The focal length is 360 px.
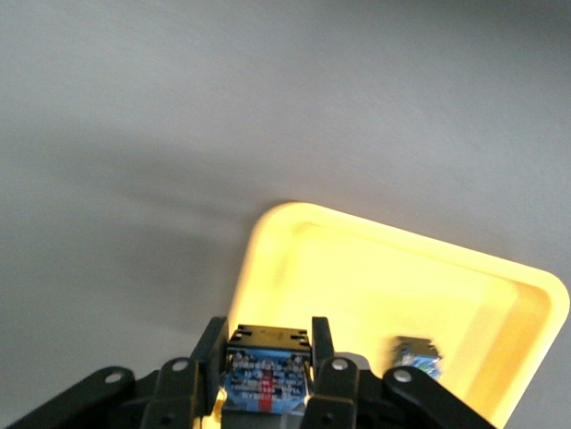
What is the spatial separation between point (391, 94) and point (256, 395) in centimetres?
23.4

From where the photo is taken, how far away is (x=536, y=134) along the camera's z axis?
28.2 cm

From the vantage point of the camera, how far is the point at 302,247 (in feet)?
1.014

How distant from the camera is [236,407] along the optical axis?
13.3cm

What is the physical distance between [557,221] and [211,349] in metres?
0.311

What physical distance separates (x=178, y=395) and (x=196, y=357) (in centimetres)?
2.6

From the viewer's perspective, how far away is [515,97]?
275mm

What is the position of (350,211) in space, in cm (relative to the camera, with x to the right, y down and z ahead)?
(5.5, -0.2, 30.1)

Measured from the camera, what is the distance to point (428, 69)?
0.889ft

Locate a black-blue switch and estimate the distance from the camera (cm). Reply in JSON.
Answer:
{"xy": [267, 370], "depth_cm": 13.9}

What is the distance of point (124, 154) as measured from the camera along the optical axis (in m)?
0.293

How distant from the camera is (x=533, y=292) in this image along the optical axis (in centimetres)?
30.1

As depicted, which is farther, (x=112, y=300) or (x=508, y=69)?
(x=112, y=300)

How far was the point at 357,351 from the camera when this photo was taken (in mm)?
336

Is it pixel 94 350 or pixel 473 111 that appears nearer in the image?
pixel 473 111

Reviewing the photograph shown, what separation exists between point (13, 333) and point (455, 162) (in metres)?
0.434

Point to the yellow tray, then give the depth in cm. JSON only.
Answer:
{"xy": [375, 269], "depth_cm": 31.3}

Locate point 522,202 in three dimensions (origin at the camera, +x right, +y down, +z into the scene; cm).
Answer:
(19.8, -1.0, 29.6)

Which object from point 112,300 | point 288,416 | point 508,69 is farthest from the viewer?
point 112,300
